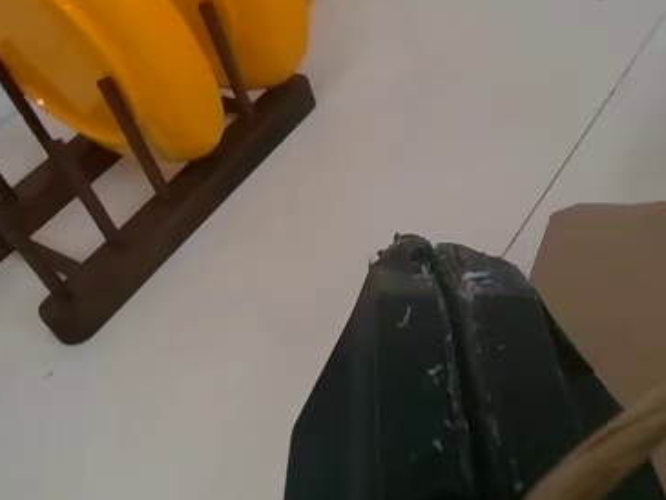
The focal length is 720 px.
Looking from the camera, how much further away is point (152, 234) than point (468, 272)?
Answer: 28.1 centimeters.
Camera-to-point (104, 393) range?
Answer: 32.5 centimeters.
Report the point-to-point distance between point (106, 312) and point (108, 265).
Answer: 2.3 centimeters.
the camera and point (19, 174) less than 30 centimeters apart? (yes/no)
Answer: No.
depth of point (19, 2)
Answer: 31.5 centimeters.
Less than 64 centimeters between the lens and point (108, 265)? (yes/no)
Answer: Yes.
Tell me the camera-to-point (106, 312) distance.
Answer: 35.1 centimeters.
